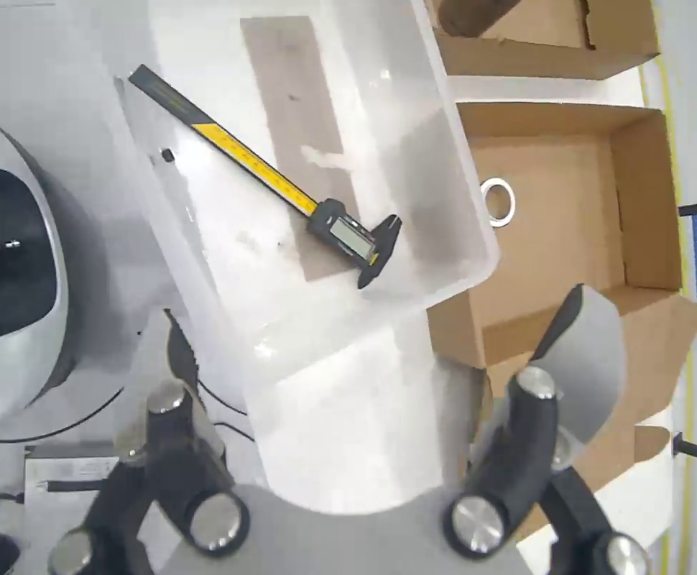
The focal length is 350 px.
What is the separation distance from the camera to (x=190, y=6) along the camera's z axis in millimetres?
251

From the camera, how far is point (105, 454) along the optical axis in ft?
2.732

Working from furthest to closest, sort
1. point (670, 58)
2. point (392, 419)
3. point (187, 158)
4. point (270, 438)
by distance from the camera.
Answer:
1. point (670, 58)
2. point (392, 419)
3. point (270, 438)
4. point (187, 158)

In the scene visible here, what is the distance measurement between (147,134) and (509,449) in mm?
287

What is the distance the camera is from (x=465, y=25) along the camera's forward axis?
1.034 ft

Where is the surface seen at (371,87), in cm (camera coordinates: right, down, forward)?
(2.1, -17.6, 30.2)

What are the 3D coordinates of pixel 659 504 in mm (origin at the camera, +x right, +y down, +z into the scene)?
(500, 347, 503)

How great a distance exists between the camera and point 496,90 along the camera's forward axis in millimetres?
359

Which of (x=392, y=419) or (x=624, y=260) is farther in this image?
(x=624, y=260)

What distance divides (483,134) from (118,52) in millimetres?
319

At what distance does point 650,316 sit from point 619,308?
46 mm

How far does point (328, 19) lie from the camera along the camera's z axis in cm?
28.9

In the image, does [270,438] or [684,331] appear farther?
[684,331]

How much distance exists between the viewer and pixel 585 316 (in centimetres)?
8.9

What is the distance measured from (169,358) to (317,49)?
292mm

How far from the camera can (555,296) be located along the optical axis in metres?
0.393

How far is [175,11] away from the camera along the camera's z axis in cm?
24.7
